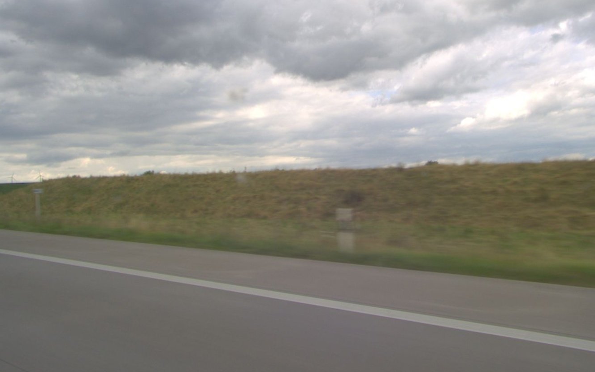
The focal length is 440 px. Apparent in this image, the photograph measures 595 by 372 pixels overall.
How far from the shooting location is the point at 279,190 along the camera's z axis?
125 feet

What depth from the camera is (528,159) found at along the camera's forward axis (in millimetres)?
29254

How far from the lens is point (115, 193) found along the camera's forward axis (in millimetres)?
50210

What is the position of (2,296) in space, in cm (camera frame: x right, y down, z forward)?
(-412, 150, 669)

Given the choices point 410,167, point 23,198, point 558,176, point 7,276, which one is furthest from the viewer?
point 23,198

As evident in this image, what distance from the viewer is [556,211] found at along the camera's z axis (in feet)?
75.9

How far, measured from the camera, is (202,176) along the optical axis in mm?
46526

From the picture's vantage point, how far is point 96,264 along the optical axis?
30.7 ft

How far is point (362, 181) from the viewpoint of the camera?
34.6m

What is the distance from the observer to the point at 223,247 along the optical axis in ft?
37.0

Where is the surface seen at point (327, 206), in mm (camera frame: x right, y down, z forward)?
(2250, 1462, 32300)

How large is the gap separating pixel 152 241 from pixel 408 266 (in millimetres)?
7880

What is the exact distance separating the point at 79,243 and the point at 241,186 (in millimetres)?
28014

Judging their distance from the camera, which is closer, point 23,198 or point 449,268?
point 449,268

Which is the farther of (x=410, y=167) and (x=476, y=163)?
(x=410, y=167)

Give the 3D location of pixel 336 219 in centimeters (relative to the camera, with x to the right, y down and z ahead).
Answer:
(272, 220, 3017)

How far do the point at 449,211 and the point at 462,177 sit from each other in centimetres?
437

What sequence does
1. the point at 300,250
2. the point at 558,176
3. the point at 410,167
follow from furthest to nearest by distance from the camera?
the point at 410,167 → the point at 558,176 → the point at 300,250

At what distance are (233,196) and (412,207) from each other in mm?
16853

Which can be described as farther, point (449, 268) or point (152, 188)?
point (152, 188)

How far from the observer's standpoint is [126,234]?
564 inches

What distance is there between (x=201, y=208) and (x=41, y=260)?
93.5ft

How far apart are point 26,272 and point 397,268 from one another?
6.80 m
